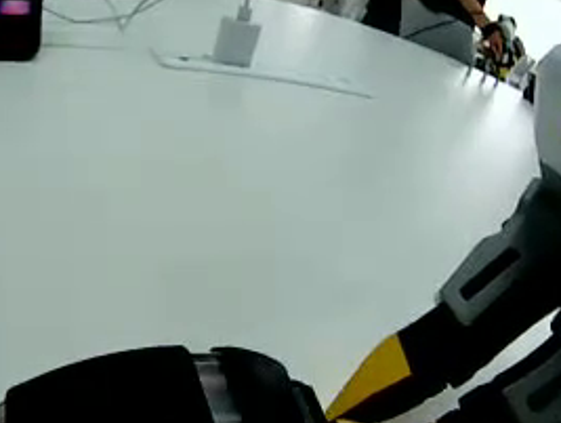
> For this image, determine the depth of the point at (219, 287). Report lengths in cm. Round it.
Close to 23 cm.
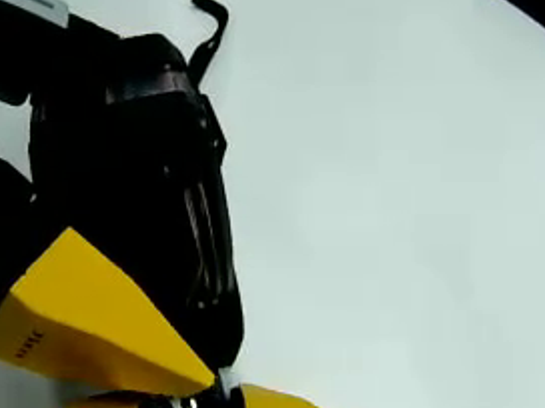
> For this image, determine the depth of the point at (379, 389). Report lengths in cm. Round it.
Close to 14 cm.
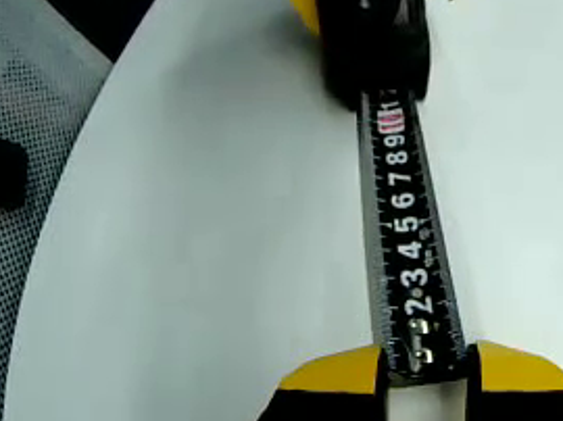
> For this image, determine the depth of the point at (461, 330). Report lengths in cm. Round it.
Close to 12 cm.
